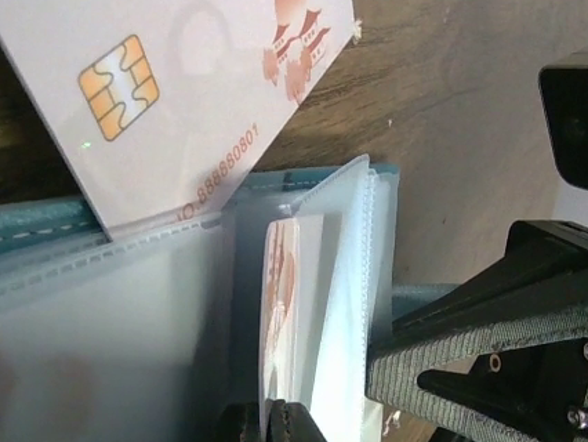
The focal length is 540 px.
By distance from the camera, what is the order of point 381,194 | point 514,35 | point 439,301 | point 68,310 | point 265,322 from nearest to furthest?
point 68,310, point 265,322, point 381,194, point 439,301, point 514,35

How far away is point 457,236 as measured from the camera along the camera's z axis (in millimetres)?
254

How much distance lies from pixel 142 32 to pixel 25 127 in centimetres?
1.9

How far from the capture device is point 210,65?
83 millimetres

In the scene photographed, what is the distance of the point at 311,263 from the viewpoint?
4.39 inches

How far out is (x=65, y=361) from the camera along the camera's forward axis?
2.53 inches

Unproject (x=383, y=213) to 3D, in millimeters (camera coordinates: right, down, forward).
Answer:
(24, -2, 148)

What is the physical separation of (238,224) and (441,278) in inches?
6.69

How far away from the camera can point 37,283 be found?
6.0 centimetres

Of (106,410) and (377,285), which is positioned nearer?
(106,410)

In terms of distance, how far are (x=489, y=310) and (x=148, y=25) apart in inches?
4.91

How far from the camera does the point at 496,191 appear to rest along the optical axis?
30.1 cm

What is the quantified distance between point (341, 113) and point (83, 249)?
8.2cm

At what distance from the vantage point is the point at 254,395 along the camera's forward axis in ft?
0.316

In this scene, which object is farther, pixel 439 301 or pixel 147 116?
pixel 439 301

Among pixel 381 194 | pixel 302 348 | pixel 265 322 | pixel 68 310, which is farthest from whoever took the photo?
pixel 381 194

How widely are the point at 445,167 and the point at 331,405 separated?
0.113 m

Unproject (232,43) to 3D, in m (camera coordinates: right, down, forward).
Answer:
(-0.010, -0.029, 0.088)

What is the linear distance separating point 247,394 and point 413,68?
11.2 centimetres

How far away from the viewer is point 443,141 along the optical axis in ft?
0.673

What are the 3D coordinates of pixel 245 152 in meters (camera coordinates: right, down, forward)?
(-0.009, -0.012, 0.095)

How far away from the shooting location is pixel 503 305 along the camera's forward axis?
0.511 ft
